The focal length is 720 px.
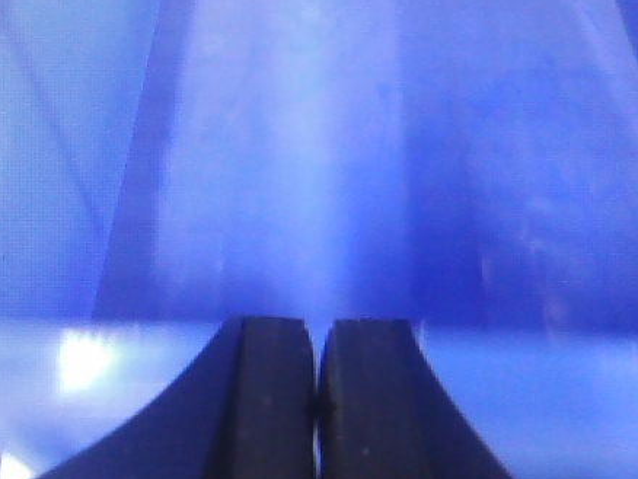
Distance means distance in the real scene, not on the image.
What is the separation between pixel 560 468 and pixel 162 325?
0.618 ft

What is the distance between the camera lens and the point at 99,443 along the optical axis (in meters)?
0.083

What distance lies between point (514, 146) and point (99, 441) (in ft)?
1.215

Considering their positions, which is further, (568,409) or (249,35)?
(249,35)

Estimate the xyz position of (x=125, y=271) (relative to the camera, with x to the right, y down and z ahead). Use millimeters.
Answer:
(-97, 16, 359)

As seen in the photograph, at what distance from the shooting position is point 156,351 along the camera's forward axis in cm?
16.2

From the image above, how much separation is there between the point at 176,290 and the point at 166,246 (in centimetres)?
2.6

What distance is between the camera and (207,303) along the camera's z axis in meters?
0.352

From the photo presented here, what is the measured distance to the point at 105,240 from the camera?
14.25 inches

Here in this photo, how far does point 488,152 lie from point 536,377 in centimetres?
26.9

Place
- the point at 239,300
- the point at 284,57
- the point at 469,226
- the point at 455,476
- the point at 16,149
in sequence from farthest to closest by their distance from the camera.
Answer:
the point at 284,57 → the point at 469,226 → the point at 239,300 → the point at 16,149 → the point at 455,476

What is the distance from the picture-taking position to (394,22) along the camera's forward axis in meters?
0.469

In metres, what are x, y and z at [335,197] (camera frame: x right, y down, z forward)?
(0.009, -0.023, 0.391)

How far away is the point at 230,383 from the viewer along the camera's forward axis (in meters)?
0.097

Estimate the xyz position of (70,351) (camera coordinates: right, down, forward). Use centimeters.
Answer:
(-5.5, 2.5, 16.0)

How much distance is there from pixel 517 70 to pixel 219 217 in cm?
21.4

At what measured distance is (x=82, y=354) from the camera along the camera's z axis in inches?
6.30

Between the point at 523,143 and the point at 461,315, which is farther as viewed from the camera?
the point at 523,143

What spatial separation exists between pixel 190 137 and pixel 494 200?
174 mm

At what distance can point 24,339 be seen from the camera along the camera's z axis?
16.1 centimetres

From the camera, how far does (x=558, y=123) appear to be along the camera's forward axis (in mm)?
430

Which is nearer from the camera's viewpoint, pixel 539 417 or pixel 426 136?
pixel 539 417

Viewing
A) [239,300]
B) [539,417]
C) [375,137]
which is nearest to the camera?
[539,417]
